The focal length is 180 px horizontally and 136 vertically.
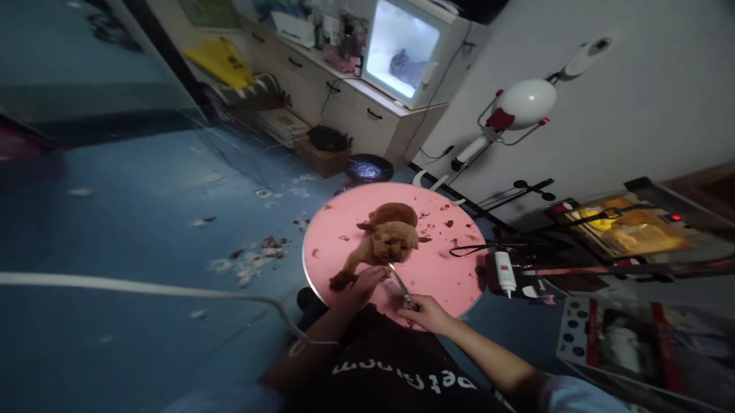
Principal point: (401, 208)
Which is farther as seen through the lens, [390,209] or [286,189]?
[286,189]

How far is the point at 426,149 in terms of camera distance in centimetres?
176.0

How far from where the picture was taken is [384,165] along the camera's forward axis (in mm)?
1223

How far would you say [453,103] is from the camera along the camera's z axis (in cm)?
139.1

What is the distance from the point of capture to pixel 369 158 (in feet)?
4.20

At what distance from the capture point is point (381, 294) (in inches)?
22.22

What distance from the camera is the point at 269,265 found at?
4.181ft

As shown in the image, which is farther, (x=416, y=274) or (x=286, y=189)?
(x=286, y=189)

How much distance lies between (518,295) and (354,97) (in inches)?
59.81

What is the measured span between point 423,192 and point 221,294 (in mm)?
1539

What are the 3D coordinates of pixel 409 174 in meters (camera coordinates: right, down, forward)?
(0.087, -0.467, 1.894)

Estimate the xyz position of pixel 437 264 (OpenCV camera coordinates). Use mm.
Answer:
(134, 277, 669)

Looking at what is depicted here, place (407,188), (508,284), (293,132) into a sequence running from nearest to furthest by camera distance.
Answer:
1. (508,284)
2. (407,188)
3. (293,132)

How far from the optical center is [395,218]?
1.938 ft

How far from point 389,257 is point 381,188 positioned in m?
0.46

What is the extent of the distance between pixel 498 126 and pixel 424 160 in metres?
1.04

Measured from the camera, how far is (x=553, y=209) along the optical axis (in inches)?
48.03

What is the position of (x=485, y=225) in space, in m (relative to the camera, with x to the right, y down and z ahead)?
(0.892, 0.250, 1.925)

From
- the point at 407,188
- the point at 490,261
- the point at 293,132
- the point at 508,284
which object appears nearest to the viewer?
the point at 508,284

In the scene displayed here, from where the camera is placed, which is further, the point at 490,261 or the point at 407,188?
the point at 407,188

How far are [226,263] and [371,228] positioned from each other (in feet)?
4.67

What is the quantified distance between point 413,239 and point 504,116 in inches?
33.40

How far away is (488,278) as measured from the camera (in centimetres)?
63.8
